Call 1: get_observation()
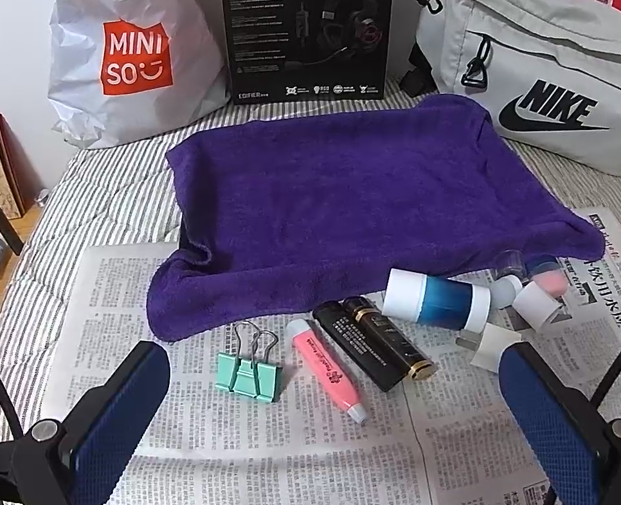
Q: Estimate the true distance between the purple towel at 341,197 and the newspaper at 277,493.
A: I get 26.4 cm.
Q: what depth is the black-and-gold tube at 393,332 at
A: Approximately 26.8 cm.
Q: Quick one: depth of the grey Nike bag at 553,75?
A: Estimated at 36.2 cm.
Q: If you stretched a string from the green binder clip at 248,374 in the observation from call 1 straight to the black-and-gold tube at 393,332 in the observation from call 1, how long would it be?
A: Somewhere around 10.3 cm.
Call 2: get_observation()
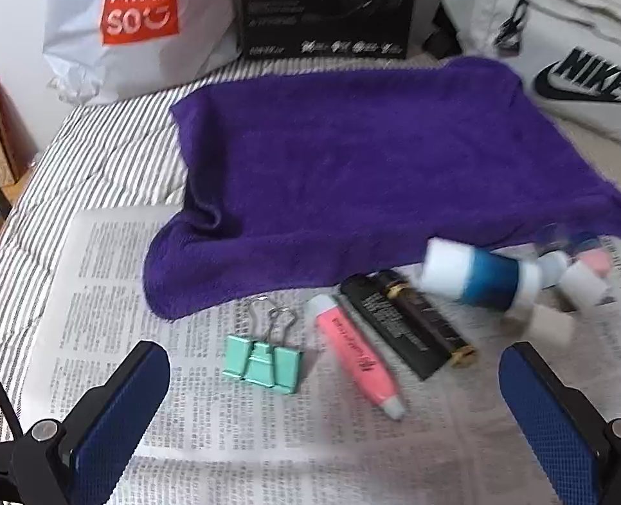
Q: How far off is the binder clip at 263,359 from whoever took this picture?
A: Roughly 21.2 cm from the viewpoint.
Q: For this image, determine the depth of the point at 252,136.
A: Estimated at 34.8 cm.
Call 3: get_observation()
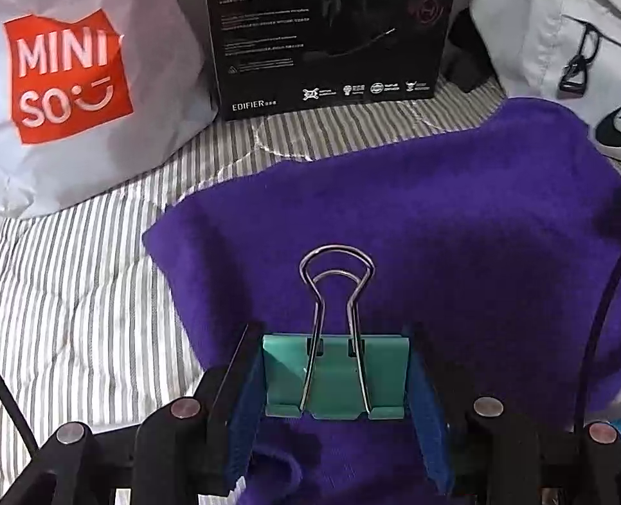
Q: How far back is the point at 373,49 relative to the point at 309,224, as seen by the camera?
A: My estimate is 4.8 cm.
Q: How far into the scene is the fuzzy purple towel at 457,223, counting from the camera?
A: 26.4 cm.
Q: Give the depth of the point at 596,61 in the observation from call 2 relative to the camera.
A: It's roughly 30.9 cm from the lens.
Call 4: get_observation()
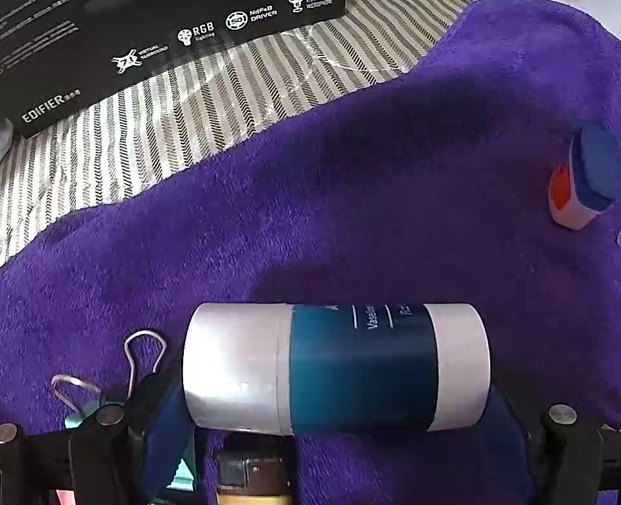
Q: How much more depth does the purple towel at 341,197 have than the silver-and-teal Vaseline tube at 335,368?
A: By about 5.4 cm.
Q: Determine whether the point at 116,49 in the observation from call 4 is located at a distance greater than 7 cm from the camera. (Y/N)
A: Y
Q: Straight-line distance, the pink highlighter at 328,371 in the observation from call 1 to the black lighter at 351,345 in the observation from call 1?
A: Close to 2.6 cm.
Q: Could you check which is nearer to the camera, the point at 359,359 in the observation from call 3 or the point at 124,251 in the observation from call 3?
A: The point at 359,359 in the observation from call 3 is in front.
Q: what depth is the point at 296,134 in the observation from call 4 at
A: The depth is 12.5 cm.
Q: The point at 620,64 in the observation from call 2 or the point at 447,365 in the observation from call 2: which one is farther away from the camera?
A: The point at 620,64 in the observation from call 2 is the more distant one.
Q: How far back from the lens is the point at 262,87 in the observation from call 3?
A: About 32.2 cm.
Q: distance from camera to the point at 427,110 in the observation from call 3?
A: The camera is 35.4 cm from the point at 427,110 in the observation from call 3.
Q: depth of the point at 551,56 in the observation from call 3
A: Around 26.7 cm.
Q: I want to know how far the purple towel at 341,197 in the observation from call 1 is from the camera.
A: The depth is 37.3 cm.
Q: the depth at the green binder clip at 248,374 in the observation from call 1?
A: About 25.2 cm.
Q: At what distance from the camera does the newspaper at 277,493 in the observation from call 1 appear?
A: About 20.3 cm from the camera.
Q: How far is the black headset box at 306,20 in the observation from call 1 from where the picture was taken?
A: Close to 42.5 cm.
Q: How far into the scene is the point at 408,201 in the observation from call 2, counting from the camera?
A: Roughly 29.3 cm from the viewpoint.
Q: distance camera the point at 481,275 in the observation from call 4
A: Close to 13.3 cm.
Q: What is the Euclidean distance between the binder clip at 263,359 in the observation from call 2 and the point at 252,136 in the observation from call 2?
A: ~21.5 cm
